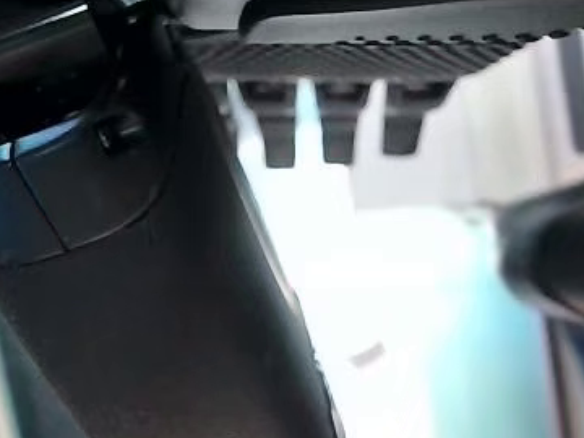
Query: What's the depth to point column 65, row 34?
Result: It's roughly 53 mm from the lens.
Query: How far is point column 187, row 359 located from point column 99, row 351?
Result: approx 13 mm
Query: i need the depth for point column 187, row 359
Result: Maybe 72 mm.
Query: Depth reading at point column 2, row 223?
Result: Maybe 59 mm.
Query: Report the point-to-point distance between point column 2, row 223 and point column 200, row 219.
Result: Straight line: 24 mm.
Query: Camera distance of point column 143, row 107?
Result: Point column 143, row 107 sits about 59 mm away.
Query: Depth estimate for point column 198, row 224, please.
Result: About 65 mm.
